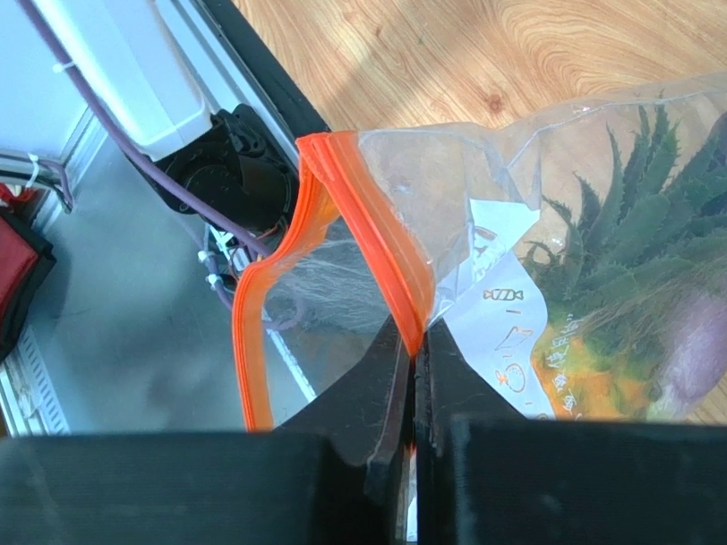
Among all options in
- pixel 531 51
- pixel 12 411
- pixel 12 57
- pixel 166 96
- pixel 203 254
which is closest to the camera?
pixel 166 96

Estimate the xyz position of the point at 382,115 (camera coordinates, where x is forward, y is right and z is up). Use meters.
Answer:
(0.474, 0.017, 0.129)

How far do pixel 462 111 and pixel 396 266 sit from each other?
338mm

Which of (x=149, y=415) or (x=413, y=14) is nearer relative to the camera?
(x=413, y=14)

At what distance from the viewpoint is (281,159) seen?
53.3 cm

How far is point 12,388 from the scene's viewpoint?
0.816 metres

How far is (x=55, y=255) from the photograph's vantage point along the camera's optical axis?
0.761 metres

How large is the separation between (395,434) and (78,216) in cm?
75.0

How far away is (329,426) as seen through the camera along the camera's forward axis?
0.257 feet

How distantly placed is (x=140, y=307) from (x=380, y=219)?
23.08 inches

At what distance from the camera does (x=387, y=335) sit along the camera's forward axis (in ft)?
0.401

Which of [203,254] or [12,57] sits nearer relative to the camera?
[203,254]

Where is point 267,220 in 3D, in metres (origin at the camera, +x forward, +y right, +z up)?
(0.495, -0.080, 0.044)

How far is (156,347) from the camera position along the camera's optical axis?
2.091 ft

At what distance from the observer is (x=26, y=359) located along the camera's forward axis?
2.612 feet

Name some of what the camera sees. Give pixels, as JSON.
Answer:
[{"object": "zip-top bag", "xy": [600, 192]}, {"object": "pineapple", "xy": [620, 252]}]

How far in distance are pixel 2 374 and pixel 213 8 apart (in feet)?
1.895

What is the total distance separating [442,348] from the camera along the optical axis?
0.369 ft
